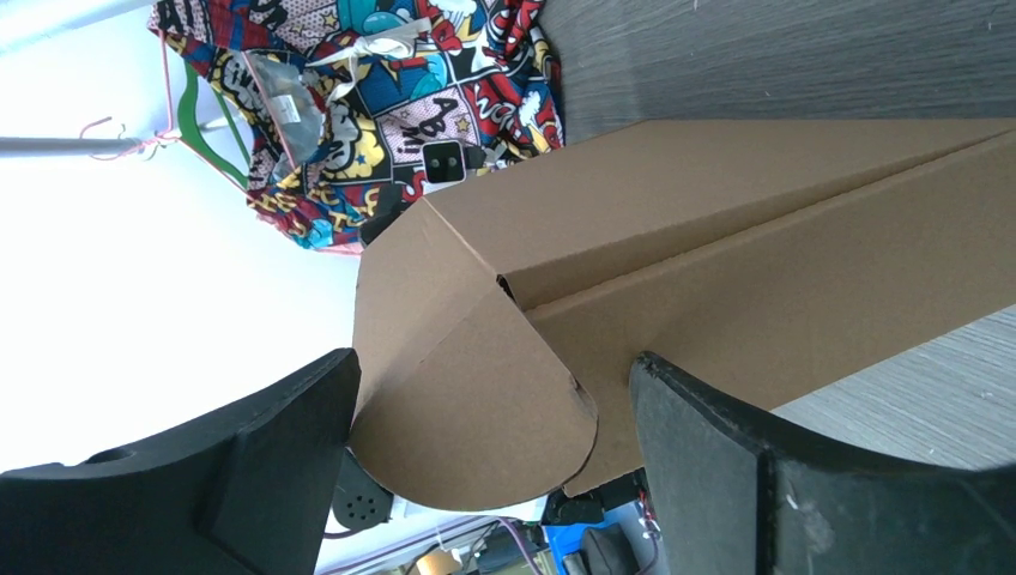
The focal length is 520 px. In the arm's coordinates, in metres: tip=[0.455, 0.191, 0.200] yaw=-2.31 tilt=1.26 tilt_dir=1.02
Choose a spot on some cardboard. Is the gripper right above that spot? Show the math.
Cardboard: pixel (770, 250)
Going straight down, the gripper lands at: (1007, 200)
Error right in the image ≈ 0.003 m
Error up in the image ≈ 0.025 m, after correcting for the viewing angle (in raw pixels, the point is below the landing spot)
Image right, in the arm's axes = (cos(yaw), sin(yaw)) = (cos(-2.31), sin(-2.31)) = (-0.674, -0.739)
Image up, in the arm's axes = (-sin(yaw), cos(yaw)) = (0.739, -0.674)
Move = error right · image right + error up · image up = 0.003 · (-0.674, -0.739) + 0.025 · (0.739, -0.674) = (0.016, -0.019) m
Target = tip + move = (0.455, 0.191) + (0.016, -0.019) = (0.471, 0.172) m
Length of the move = √(0.016² + (-0.019)²) = 0.025 m
Lined up (within 0.02 m)? 0.025 ≥ 0.02, so no
